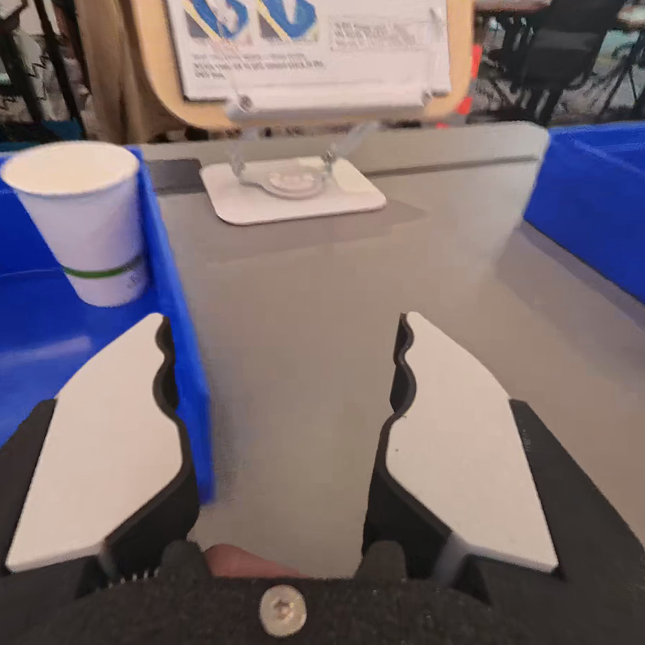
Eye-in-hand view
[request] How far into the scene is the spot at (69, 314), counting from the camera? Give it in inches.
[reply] 12.5 in
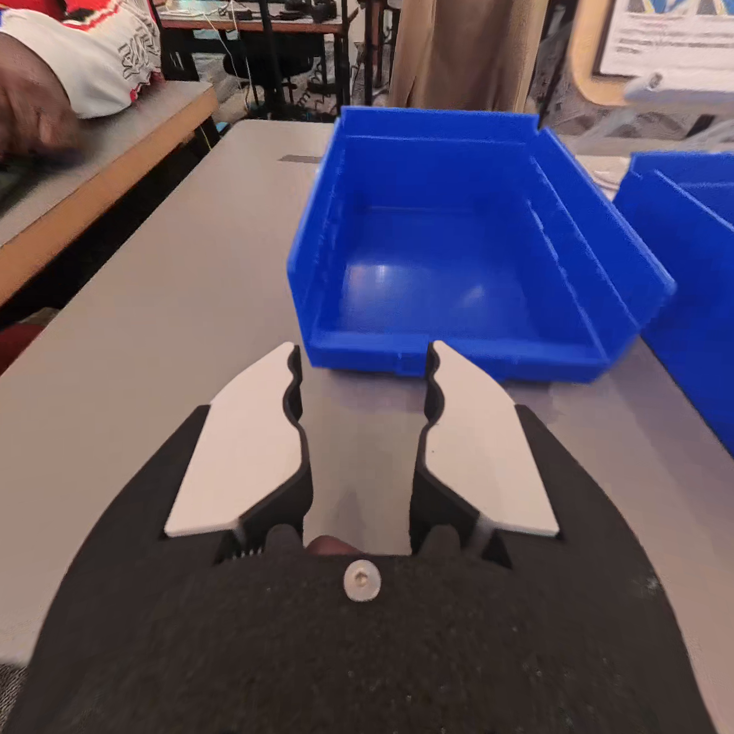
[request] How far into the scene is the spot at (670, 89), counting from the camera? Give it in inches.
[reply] 11.6 in
